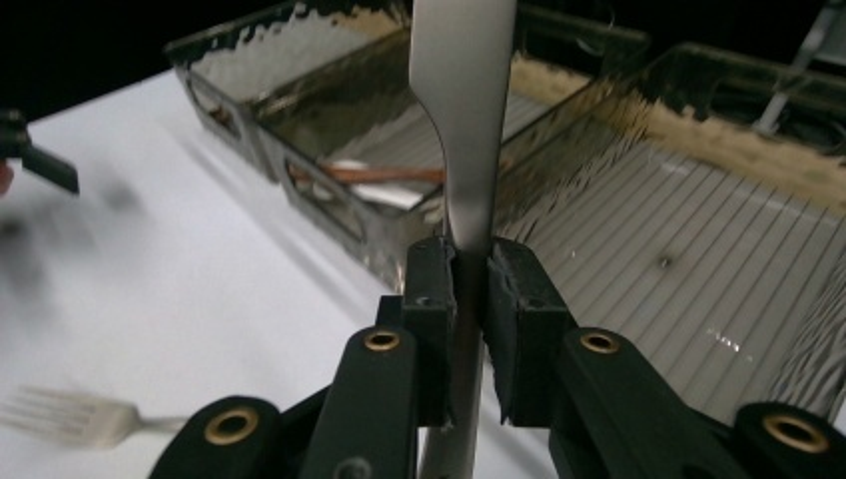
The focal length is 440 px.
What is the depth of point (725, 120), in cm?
31.5
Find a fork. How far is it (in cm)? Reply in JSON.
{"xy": [68, 418], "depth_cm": 23.8}
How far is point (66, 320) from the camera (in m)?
0.286
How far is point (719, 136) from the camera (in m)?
0.321
